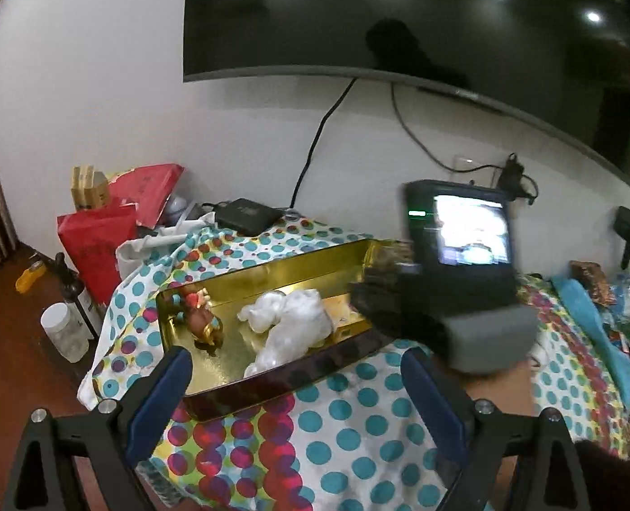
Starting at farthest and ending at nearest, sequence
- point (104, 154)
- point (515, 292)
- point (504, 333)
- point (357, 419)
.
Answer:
1. point (104, 154)
2. point (357, 419)
3. point (515, 292)
4. point (504, 333)

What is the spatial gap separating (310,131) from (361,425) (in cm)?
49.2

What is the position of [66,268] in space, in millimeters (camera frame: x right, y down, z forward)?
(-448, 17, 352)

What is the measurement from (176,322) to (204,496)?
8.69 inches

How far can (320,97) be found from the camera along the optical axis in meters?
0.46

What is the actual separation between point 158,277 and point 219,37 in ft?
1.39

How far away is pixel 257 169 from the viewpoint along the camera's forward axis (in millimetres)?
573

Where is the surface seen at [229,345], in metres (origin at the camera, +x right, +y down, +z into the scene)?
(-0.101, 0.107, 0.306)

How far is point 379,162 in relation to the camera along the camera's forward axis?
1.645 feet

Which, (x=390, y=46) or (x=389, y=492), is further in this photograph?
(x=390, y=46)

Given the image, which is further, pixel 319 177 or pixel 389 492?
pixel 319 177

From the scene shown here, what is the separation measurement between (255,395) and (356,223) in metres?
0.42

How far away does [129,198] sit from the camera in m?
0.52

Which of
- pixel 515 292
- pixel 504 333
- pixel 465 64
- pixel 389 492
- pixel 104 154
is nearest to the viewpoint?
pixel 504 333

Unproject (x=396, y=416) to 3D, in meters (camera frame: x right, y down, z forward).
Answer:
(0.089, 0.168, 0.248)

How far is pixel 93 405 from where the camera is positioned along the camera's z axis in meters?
0.31

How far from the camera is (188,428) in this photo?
21.2 cm

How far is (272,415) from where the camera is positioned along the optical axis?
0.24 m

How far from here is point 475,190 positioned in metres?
0.16

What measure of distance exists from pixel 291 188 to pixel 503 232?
47.3 cm

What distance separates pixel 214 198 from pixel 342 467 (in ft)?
2.01

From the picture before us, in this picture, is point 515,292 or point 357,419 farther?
point 357,419

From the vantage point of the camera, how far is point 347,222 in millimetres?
583
